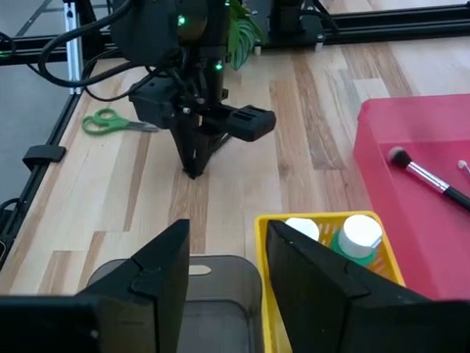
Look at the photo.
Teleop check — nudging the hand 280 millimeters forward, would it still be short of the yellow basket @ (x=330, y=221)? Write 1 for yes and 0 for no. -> 0
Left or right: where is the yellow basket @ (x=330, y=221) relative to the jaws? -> right
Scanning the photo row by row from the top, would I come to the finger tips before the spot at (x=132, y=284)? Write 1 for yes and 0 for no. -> 1
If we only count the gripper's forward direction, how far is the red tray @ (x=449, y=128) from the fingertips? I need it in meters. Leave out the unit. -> 0.297
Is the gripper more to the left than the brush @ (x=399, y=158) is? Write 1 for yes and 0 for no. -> 1
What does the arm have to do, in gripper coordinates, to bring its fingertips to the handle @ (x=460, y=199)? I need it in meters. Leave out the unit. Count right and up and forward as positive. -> [0.273, -0.087, 0.217]
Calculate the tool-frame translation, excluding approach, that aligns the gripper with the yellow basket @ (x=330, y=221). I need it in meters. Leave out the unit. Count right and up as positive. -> [0.112, -0.088]
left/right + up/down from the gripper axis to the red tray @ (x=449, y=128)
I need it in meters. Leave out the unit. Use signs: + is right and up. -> [0.303, -0.027]
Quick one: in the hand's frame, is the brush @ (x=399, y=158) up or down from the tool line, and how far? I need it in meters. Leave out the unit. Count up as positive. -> -0.056
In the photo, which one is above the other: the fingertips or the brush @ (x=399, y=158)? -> the brush @ (x=399, y=158)
